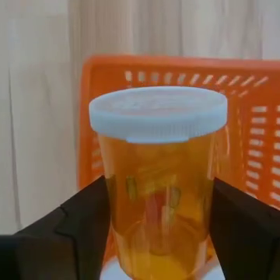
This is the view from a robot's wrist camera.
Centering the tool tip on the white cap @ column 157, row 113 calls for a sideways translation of 0.4 cm to the left.
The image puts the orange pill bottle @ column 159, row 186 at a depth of 7.8 cm.
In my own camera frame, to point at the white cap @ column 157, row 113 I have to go up.
